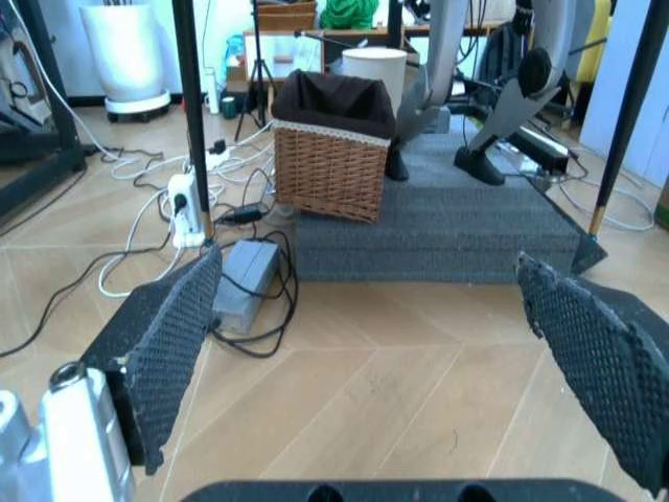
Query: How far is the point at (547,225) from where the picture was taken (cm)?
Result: approx. 92.9 centimeters
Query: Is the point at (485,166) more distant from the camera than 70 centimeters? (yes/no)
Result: yes
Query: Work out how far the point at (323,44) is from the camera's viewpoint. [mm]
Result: approx. 2059 millimeters
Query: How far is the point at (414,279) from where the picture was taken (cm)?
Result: approx. 94.6 centimeters
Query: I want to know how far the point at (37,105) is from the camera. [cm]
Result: approx. 184.6 centimeters
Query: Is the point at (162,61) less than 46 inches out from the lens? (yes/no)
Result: no
